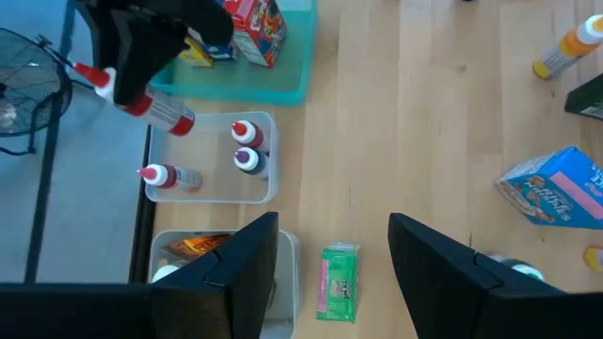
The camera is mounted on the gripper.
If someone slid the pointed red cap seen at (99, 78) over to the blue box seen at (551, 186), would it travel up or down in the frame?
down
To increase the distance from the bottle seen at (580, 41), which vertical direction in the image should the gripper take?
down
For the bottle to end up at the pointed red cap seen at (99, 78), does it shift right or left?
left
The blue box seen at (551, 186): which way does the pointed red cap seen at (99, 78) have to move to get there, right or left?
right
